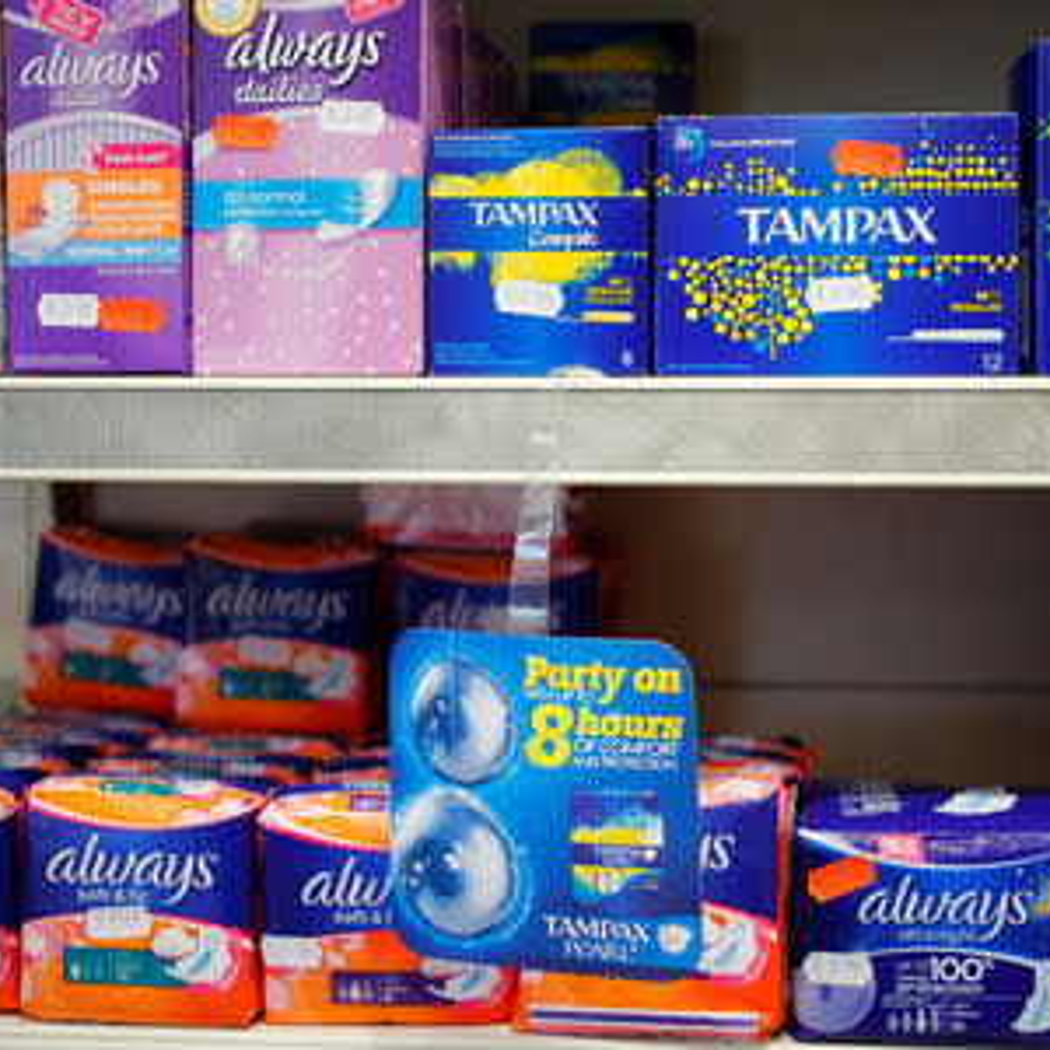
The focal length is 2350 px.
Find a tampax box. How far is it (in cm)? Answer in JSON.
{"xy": [834, 246], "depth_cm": 90.4}
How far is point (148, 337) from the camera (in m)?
0.929
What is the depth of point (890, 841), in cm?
91.4
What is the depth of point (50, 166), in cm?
93.4
